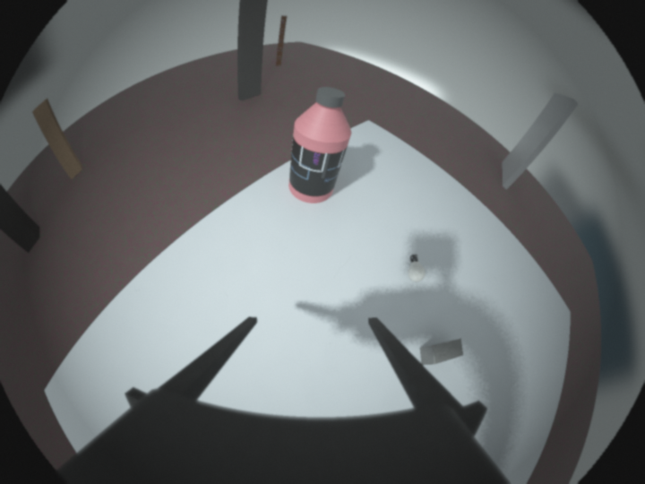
Q: Is the bulb at (416,269) at less than 20 cm from the camera? Yes or no?
A: No.
Q: If you measured from the camera, would pixel (273,203) or the block at (441,352) be closer?
A: It's the block at (441,352).
Q: How much deeper does pixel (189,139) sit in the image than the bottle at (319,147)?
A: Around 114.0 cm, I think.
Q: What depth does the camera see pixel (136,155) at?
A: It's about 120.9 cm away.
Q: Using depth, how far is the bottle at (319,147) from pixel (252,364)?
A: I'd say 24.3 cm.
Q: In this picture, how far from the camera is pixel (242,225)?
A: I'd estimate 27.3 cm.
Q: I'd like the distance from the camera to pixel (252,364).
A: It's 19.5 cm away.
Q: Which is more close to camera, pixel (494,394) or pixel (246,174)?
A: Closer: pixel (494,394)
